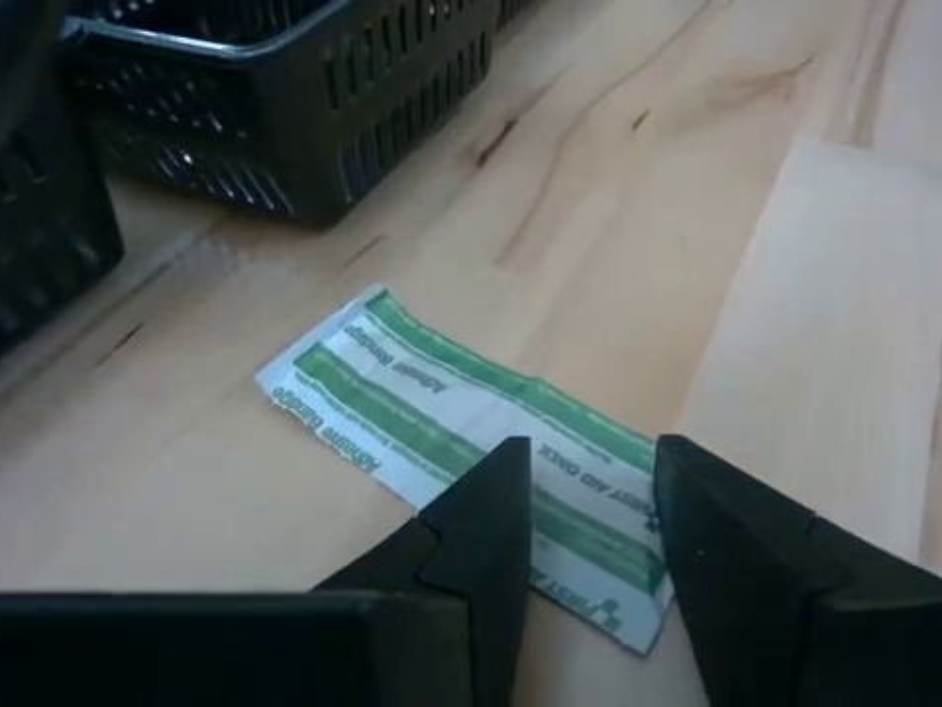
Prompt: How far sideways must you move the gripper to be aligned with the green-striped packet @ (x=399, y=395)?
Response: left 3.8 cm

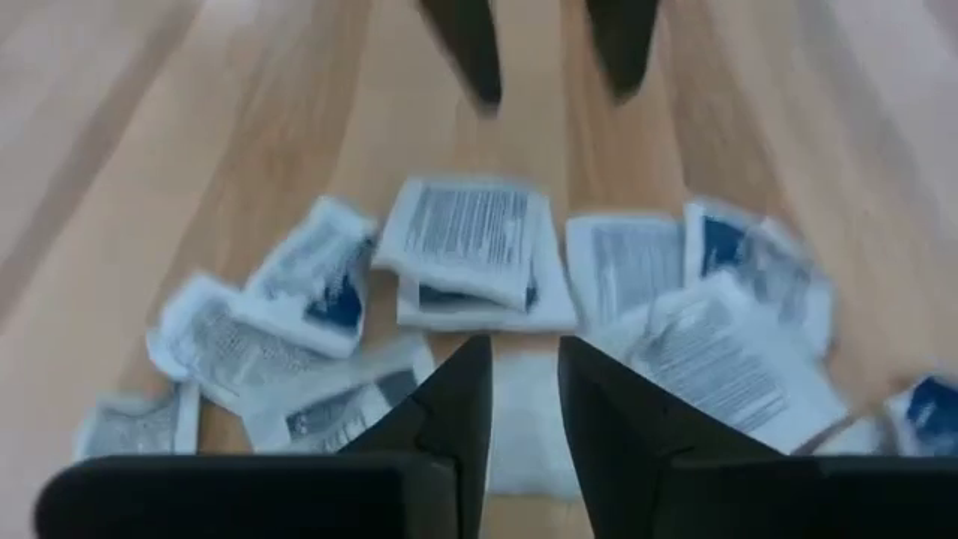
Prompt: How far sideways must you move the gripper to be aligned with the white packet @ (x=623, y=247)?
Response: right 3.5 cm

